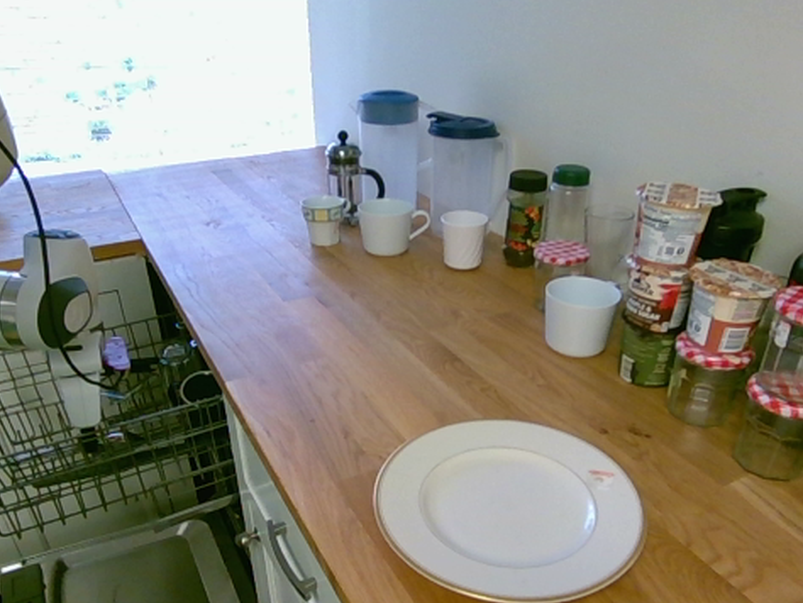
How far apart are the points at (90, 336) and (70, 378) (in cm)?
6.9
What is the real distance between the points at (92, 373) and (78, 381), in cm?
2.1
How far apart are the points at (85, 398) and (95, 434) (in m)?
0.142
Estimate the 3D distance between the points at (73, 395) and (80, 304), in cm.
13.3
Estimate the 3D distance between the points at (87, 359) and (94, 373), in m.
0.023
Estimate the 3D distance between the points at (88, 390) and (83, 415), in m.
0.038
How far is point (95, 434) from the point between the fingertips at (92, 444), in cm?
3.0
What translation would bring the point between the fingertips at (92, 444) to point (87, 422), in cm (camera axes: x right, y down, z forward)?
5.4, -4.1, -12.7
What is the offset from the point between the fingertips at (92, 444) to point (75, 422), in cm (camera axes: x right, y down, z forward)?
4.1, -4.2, -13.5
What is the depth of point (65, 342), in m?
0.827
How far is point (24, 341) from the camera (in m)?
0.803
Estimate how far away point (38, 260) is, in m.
0.820
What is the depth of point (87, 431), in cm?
100.8
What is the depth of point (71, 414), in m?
0.897
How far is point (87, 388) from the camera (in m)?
0.894
